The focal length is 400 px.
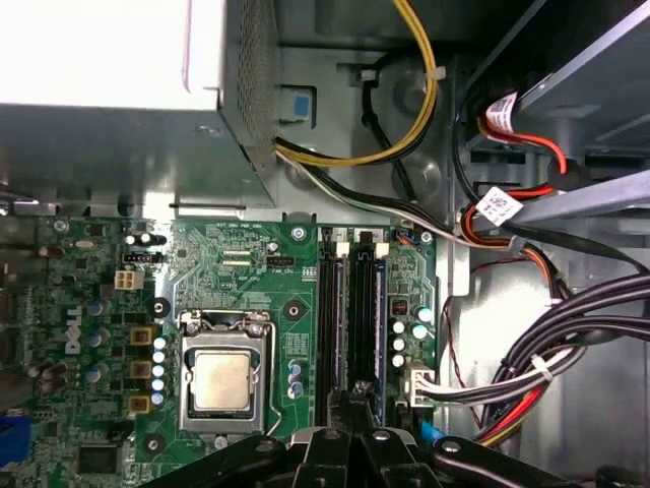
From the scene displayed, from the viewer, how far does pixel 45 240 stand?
0.729 feet

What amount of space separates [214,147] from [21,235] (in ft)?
0.55

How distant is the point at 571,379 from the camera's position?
24.8cm

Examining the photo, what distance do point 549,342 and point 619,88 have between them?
0.11 meters

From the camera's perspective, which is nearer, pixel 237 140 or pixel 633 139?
pixel 237 140

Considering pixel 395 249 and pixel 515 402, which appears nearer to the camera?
pixel 515 402

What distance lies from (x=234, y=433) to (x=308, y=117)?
185 millimetres

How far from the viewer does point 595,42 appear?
5.14 inches

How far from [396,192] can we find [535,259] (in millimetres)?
84

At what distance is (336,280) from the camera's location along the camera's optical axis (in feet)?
0.73

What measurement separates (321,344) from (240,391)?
51 mm

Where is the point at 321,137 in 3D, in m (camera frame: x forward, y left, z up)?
(0.242, 0.001, 0.067)

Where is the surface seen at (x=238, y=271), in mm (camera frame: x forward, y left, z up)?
(226, 48, -13)

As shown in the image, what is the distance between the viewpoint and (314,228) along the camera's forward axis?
22.8 cm

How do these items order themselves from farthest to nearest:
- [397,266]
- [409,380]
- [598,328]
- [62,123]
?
[397,266] → [409,380] → [598,328] → [62,123]

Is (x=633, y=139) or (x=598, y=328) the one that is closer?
(x=598, y=328)

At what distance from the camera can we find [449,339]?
0.23 meters

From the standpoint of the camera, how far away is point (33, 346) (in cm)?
21.9

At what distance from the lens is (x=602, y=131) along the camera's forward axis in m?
0.20

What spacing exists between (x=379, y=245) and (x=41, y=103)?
0.508ft

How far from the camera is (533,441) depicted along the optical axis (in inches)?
9.66

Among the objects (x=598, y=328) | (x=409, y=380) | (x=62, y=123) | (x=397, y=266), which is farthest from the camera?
(x=397, y=266)

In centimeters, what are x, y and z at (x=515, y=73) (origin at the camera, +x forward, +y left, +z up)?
(17.4, -8.4, 7.7)
